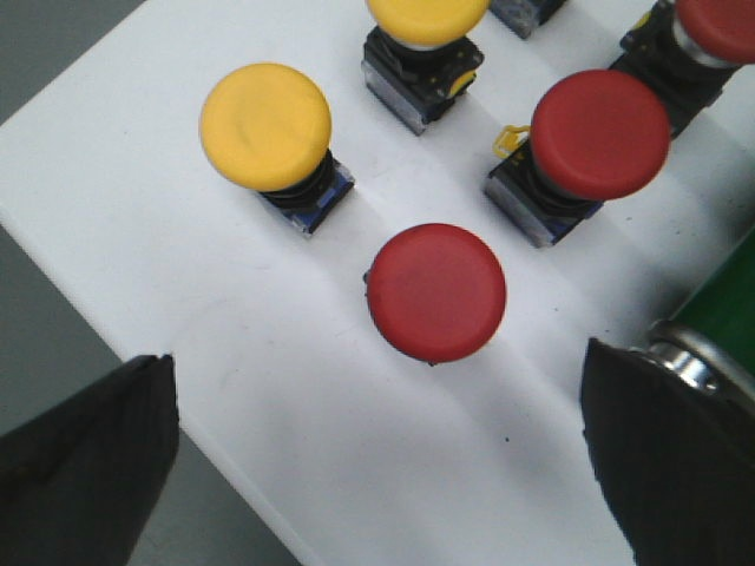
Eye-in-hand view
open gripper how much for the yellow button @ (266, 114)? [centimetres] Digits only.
3.7
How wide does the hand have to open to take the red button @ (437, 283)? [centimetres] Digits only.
3.7
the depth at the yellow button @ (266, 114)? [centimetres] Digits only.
16.3
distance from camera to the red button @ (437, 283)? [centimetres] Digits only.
15.5
